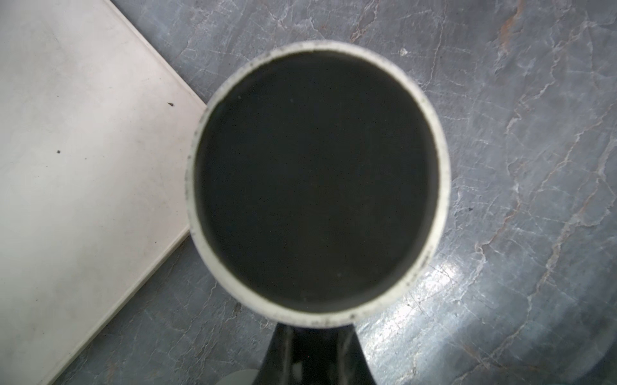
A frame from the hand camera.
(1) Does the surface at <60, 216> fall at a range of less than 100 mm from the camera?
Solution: no
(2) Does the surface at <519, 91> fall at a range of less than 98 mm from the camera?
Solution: no
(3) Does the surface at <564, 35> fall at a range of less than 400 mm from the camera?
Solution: yes
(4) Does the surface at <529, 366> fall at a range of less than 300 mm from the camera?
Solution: yes
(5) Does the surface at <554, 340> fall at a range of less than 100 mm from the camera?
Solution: no
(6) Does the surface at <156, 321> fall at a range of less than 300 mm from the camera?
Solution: yes
